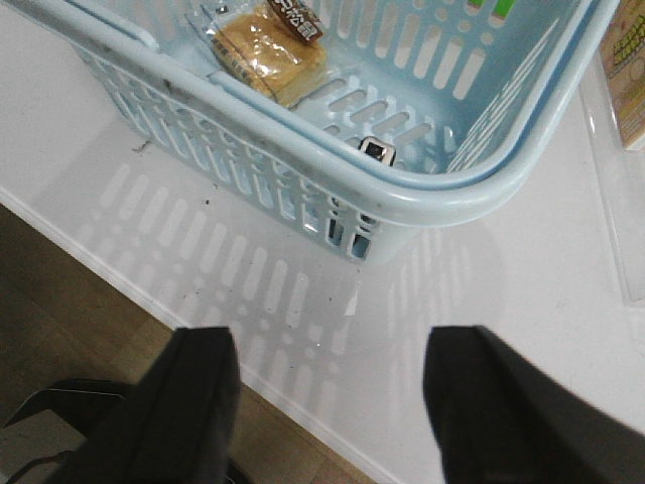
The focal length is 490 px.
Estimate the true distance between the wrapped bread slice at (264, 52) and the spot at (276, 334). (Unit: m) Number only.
0.218
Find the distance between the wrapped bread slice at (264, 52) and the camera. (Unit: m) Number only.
0.393
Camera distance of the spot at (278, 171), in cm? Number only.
29.8
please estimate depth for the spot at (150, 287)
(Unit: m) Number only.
0.373
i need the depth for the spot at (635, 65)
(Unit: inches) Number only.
16.7
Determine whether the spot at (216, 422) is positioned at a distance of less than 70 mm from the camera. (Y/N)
N
